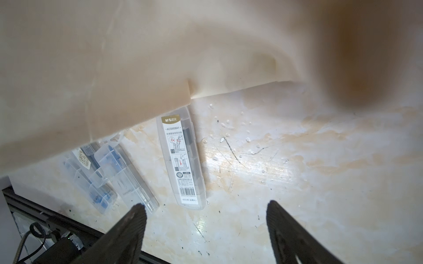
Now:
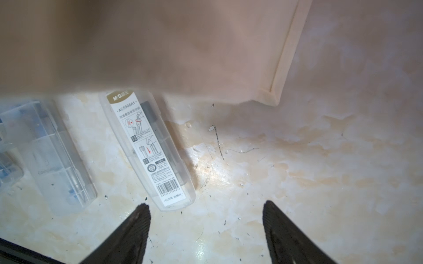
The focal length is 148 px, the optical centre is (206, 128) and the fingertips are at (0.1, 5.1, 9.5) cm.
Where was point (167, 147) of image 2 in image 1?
[193, 164]
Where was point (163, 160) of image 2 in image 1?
[188, 173]
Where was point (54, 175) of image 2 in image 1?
[131, 194]
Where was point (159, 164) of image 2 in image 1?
[185, 174]
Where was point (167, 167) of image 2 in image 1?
[190, 178]
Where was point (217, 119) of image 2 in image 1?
[225, 131]
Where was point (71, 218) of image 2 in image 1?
[148, 222]
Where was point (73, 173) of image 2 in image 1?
[141, 191]
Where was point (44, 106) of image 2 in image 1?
[117, 152]
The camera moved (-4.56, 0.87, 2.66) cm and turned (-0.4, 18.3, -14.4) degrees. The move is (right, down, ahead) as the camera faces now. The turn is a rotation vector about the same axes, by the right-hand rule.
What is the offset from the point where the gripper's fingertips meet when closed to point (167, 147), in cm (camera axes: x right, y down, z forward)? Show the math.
Match in image 1: (193, 164)
Lens distortion: small
Corrected for the turn = (193, 164) rotated by (0.4, -18.3, 14.4) degrees = (133, 155)
Parallax in x = 133 - 167 = -34 px
Pixels from centre = 133 - 206 = -73 px
Depth = (focal length * move right - pixels from centre * move ahead) / parallax = (148 * (-4.56) - (-73) * 2.66) / (-34) = (-674.88 - (-194.18)) / (-34) = -480.7 / (-34) = 14.1 cm
Right of the camera = (x - centre x) * depth / focal length = (167 - 206) * 14.1 / 148 = -3.7 cm
Down from the camera = (y - centre y) * depth / focal length = (147 - 128) * 14.1 / 148 = 1.8 cm
Offset = (right, down, depth) - fingertips = (-3.7, 1.8, 14.1) - (0.1, 5.1, 9.5) = (-3.8, -3.3, 4.6) cm
Between the fingers? no
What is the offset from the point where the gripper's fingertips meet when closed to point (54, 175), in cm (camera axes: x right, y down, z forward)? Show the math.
Match in image 1: (131, 194)
Lens distortion: small
Corrected for the turn = (131, 194) rotated by (0.4, -18.3, 14.4) degrees = (38, 178)
Parallax in x = 38 - 54 = -16 px
Pixels from centre = 38 - 206 = -168 px
Depth = (focal length * move right - pixels from centre * move ahead) / parallax = (148 * (-4.56) - (-168) * 2.66) / (-16) = (-674.88 - (-446.88)) / (-16) = -228 / (-16) = 14.2 cm
Right of the camera ~ -14.6 cm
Down from the camera ~ 4.3 cm
Offset = (right, down, depth) - fingertips = (-14.6, 4.3, 14.2) - (0.1, 5.1, 9.5) = (-14.7, -0.8, 4.7) cm
Between the fingers? no
